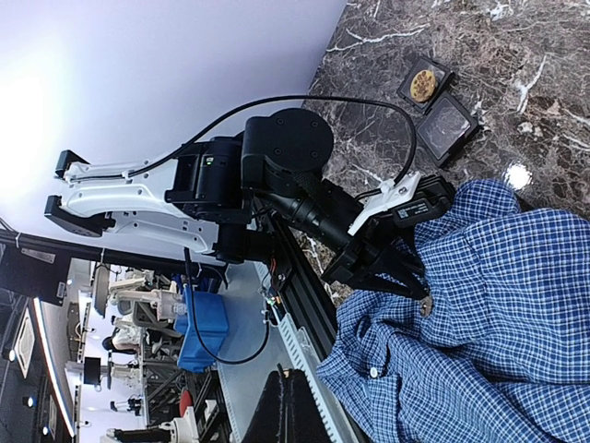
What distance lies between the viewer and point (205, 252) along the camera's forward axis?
0.56 meters

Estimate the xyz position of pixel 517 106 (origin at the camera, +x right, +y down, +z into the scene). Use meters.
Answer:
(0.231, -0.115, 0.243)

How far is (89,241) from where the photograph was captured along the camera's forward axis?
28.78 inches

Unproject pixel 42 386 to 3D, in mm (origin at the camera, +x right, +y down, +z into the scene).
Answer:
(-3992, 2685, 3612)

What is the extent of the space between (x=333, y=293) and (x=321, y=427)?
413 mm

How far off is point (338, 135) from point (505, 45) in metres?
0.31

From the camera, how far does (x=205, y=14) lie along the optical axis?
20.54 inches

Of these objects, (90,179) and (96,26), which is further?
(96,26)

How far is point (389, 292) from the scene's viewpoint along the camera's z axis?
30.4 cm

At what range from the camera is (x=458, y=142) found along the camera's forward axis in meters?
0.30

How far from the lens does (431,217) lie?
22.7 centimetres

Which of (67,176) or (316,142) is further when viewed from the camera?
(67,176)

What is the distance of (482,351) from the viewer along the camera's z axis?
0.21 m

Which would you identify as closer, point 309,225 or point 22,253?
point 309,225

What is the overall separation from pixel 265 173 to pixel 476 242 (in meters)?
0.17

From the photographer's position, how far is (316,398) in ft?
1.44

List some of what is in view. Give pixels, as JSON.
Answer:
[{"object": "small gold brooch", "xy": [426, 307]}]

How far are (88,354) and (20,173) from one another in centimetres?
351.3
